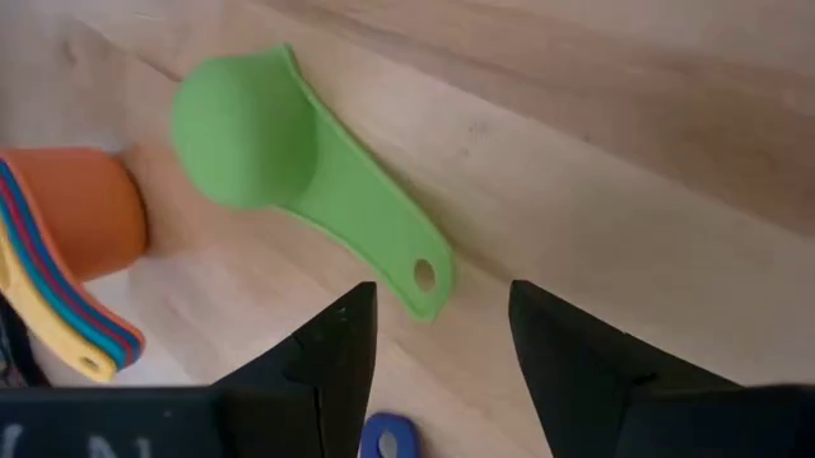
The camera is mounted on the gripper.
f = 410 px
- In the left-right direction, how far is the dark blue top handle from the fingers?
- 0.8 inches to the left
- How far ahead of your fingertips is the dark blue top handle, counting only the way the gripper faces?
- 1.4 inches
